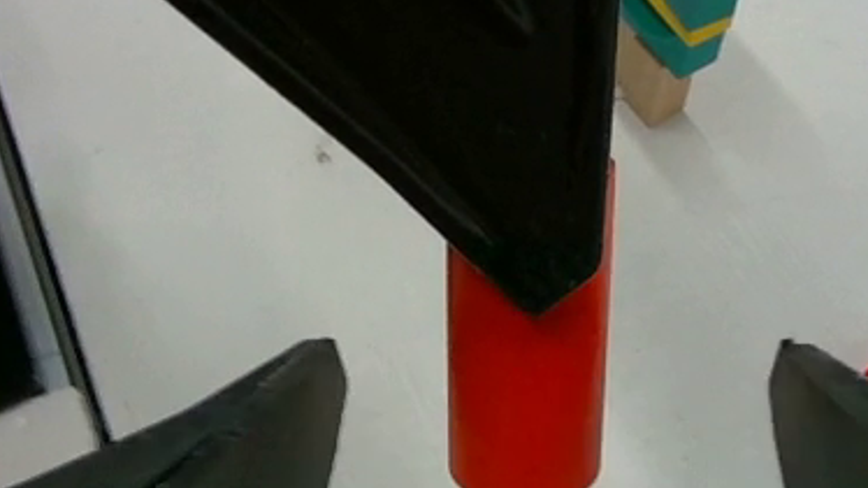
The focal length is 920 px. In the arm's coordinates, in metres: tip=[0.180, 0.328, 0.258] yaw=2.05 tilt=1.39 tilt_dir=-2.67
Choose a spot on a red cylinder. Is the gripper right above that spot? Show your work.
Red cylinder: at (525, 377)
Going straight down, the gripper lands at: (551, 361)
Error right in the picture ≈ -0.003 m
Error up in the picture ≈ -0.011 m
Picture right, in the arm's axes = (cos(yaw), sin(yaw)) = (cos(2.05), sin(2.05)) = (-0.461, 0.887)
Picture up, in the arm's axes = (-sin(yaw), cos(yaw)) = (-0.887, -0.461)
Move = error right · picture right + error up · picture up = -0.003 · (-0.461, 0.887) + (-0.011) · (-0.887, -0.461) = (0.011, 0.002) m
Goal = tip + move = (0.180, 0.328) + (0.011, 0.002) = (0.191, 0.330) m
Length of the move = √(0.011² + 0.002²) = 0.011 m
Lined up (within 0.02 m)? 0.011 < 0.02, so yes
